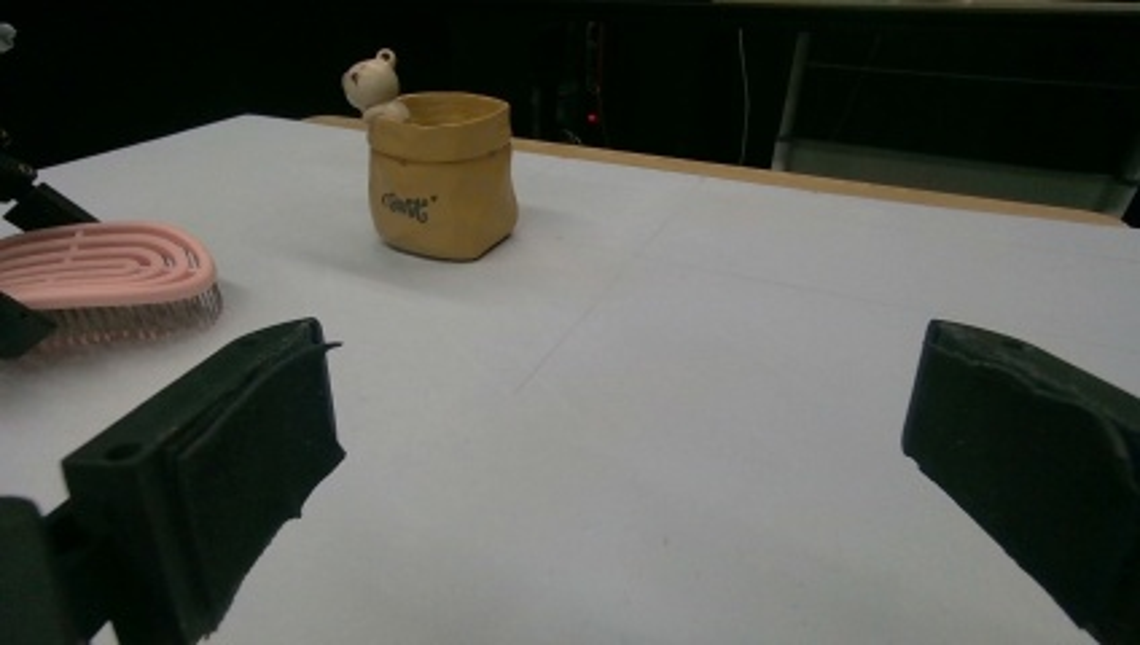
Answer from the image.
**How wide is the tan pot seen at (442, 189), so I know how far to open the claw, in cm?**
I'd put it at 7.6 cm.

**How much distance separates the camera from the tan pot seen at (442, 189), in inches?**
Close to 11.9 in.

